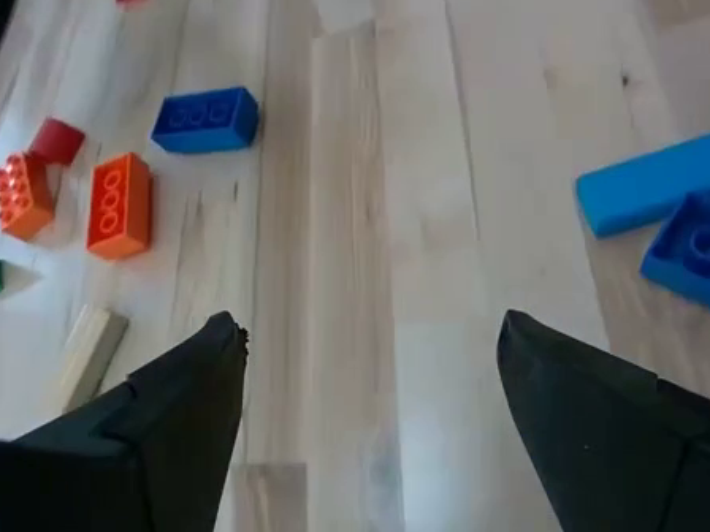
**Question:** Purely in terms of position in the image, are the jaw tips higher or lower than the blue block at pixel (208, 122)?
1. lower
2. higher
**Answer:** 1

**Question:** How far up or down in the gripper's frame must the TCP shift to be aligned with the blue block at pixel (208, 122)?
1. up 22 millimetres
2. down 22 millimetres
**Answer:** 1

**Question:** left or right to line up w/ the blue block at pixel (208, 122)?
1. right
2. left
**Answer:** 2

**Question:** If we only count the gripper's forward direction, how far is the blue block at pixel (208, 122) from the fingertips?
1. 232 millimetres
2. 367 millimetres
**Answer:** 1

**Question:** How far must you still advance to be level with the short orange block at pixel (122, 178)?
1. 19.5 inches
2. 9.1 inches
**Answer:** 2

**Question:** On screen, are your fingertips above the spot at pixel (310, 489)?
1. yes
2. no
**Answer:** 1

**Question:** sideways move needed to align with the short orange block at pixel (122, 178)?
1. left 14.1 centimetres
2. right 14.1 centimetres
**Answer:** 1

